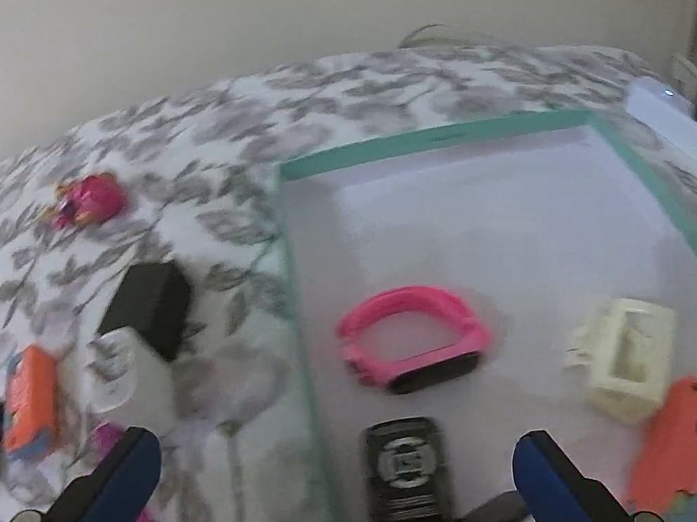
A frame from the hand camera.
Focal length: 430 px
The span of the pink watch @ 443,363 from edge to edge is 64 mm.
